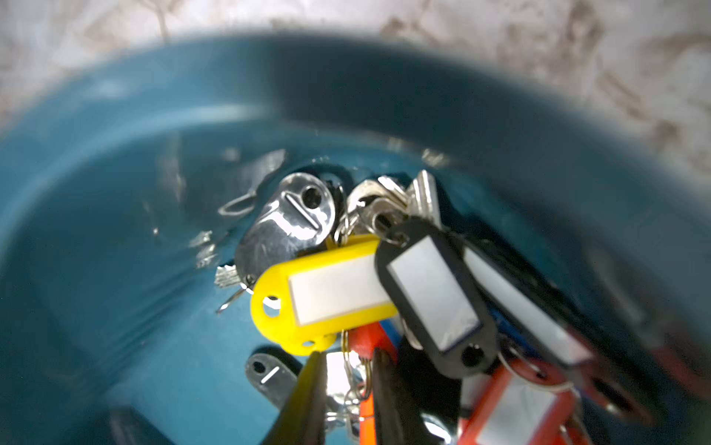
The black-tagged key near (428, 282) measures 22 millimeters across.
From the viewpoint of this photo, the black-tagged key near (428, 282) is 69 millimeters away.
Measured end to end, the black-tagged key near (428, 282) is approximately 47 millimeters.
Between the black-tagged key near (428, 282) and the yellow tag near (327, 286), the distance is 29 millimeters.
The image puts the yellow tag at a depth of 74 millimeters.
